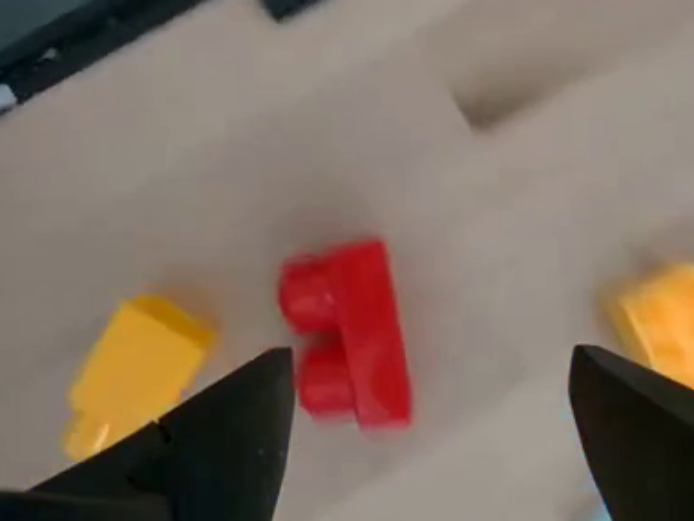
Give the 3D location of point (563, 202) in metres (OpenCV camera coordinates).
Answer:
(0.085, -0.023, 0.227)

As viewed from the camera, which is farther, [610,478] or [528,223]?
[528,223]

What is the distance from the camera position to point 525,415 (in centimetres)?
22.8

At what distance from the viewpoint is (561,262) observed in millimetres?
227

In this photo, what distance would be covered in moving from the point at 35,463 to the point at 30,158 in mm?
111

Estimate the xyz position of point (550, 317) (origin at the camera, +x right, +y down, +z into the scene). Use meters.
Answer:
(0.080, 0.022, 0.227)

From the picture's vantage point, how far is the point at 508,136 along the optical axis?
22.5 centimetres

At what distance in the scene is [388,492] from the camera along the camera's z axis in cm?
22.6

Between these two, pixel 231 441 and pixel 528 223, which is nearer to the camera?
pixel 231 441

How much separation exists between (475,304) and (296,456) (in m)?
0.09

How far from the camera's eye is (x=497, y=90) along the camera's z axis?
225mm

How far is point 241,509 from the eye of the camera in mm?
77

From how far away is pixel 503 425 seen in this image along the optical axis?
22.8 centimetres

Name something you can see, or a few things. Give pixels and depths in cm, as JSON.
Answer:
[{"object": "red brick", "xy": [342, 331], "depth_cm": 19.7}]

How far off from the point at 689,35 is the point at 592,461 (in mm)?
205

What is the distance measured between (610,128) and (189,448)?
0.702 ft

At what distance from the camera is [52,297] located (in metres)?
0.22
